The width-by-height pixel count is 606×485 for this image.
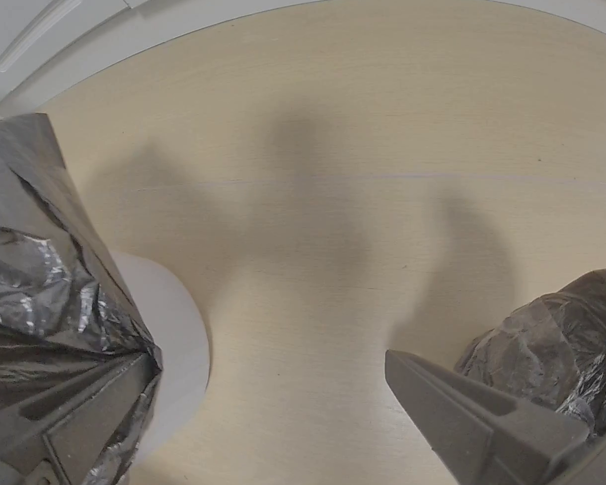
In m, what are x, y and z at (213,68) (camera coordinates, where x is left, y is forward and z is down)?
(0.106, 0.268, -0.218)

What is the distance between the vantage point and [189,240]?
23.4 centimetres

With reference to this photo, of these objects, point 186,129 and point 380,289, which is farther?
point 186,129

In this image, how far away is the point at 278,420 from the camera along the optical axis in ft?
0.630

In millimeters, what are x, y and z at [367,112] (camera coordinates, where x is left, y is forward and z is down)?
(-63, 224, -120)

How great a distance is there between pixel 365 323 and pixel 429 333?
5.0cm

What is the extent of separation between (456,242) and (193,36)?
0.422 metres

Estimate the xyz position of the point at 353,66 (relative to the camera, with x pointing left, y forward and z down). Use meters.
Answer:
(-0.058, 0.235, -0.180)

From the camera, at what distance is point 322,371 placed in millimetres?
195

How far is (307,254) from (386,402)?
0.441 feet

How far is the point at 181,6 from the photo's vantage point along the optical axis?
23.9 centimetres

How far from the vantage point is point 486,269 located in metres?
0.186

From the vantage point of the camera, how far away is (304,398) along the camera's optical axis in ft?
0.632

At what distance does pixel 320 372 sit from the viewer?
7.67 inches

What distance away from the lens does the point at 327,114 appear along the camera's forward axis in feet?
0.757

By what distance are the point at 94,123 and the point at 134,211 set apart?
0.679 feet

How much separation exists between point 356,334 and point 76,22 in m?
0.533

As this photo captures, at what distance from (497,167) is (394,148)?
0.095 metres

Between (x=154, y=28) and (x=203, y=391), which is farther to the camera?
(x=154, y=28)

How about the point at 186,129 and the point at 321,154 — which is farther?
the point at 186,129

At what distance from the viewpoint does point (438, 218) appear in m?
0.199
